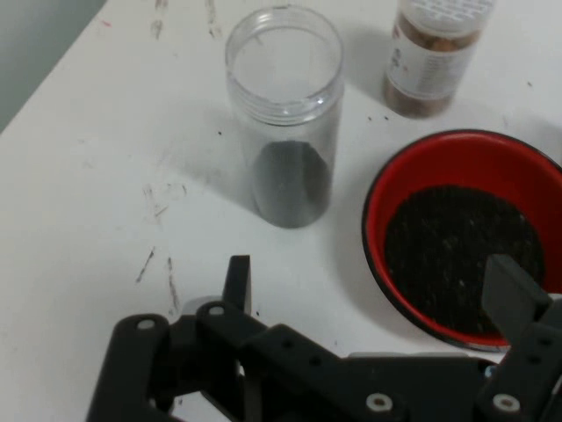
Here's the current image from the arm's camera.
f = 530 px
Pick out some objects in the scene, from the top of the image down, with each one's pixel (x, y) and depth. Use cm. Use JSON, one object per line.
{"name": "spice bottle", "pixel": [434, 43], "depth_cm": 36.8}
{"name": "clear plastic jar", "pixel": [285, 83], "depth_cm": 27.5}
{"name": "red bowl", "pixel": [509, 169], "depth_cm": 38.9}

